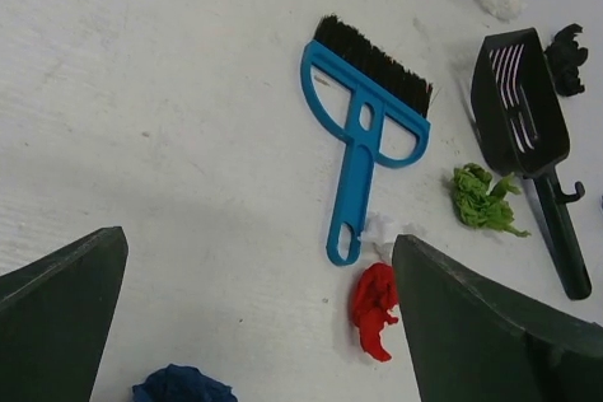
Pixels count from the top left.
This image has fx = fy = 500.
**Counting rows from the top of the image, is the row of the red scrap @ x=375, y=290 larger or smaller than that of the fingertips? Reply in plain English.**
The row number is larger for the red scrap @ x=375, y=290.

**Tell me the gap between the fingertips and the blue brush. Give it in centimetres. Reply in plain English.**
The distance separating the blue brush from the fingertips is 21.2 centimetres.

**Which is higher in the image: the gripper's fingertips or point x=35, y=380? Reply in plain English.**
The gripper's fingertips are higher in the image.

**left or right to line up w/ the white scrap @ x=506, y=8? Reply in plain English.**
The white scrap @ x=506, y=8 is positioned to the gripper's right.

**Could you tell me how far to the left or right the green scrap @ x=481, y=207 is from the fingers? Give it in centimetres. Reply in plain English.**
The lateral offset of the green scrap @ x=481, y=207 from the gripper fingertips is 15.0 centimetres right.

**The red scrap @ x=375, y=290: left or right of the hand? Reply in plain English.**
To line up with the red scrap @ x=375, y=290, the gripper must shift right.

